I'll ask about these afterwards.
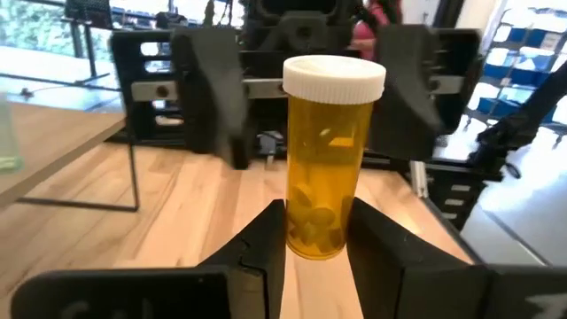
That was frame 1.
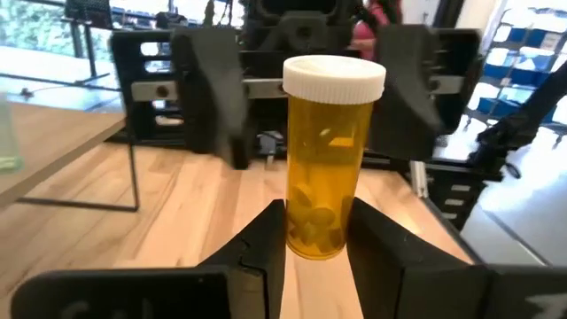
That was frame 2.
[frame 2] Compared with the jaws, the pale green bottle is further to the left in the image.
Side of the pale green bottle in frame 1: left.
